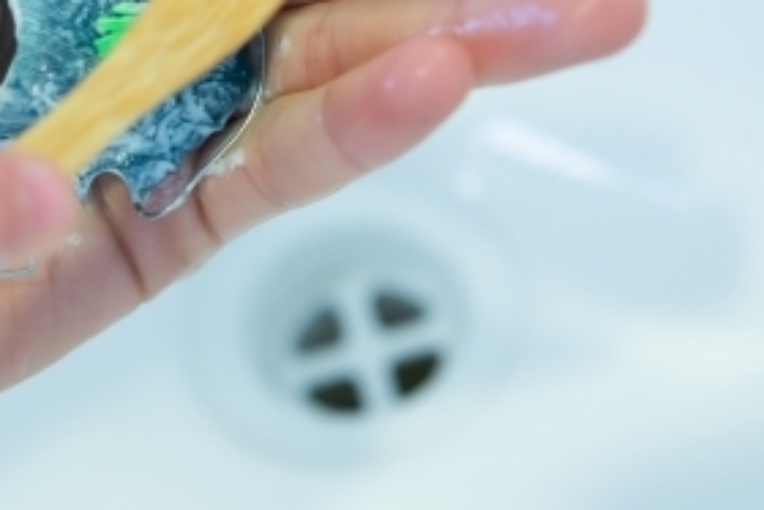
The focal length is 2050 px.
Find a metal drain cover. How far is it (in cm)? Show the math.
Pixel: (350, 325)
Edges: (195, 369), (508, 285)
Span in the image = √((508 − 195)² + (369 − 285)²) = 324 px
Physical span ≈ 6.7 cm
Depth = focal length × physical span / span in the image = 2050 × 6.7 / 324 = 42.4 cm
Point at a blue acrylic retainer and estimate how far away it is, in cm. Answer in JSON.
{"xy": [69, 50], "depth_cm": 33.7}
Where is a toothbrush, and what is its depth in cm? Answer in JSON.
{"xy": [64, 140], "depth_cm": 28.0}
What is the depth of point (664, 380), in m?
0.40
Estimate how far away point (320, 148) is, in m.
0.31
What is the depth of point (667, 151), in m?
0.41
